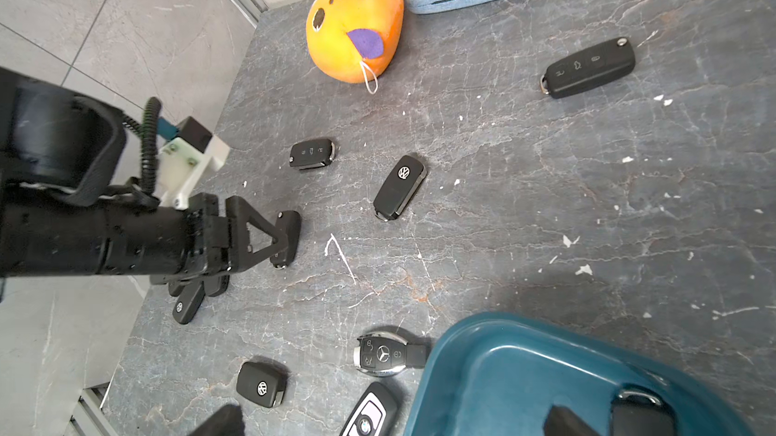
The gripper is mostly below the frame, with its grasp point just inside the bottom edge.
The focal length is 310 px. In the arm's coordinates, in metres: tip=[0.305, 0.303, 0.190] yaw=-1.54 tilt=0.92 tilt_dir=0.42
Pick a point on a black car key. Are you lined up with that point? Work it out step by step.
Black car key: pixel (598, 64)
Spot straight below the gripper: (500, 390)
Offset right in the image ~ 0.108 m
Offset up in the image ~ 0.237 m
Image right, in the arm's axes = (cos(yaw), sin(yaw)) = (cos(-1.54), sin(-1.54)) = (0.031, -1.000)
Image up, in the arm's axes = (-sin(yaw), cos(yaw)) = (1.000, 0.031)
Move = offset right * image right + offset up * image up = 0.108 * (0.031, -1.000) + 0.237 * (1.000, 0.031) = (0.240, -0.101) m
New position = tip + move = (0.305, 0.303) + (0.240, -0.101) = (0.545, 0.202) m
Length of the move = sqrt(0.240**2 + (-0.101)**2) = 0.260 m
Lined up (within 0.02 m)? 0.260 >= 0.02, so no
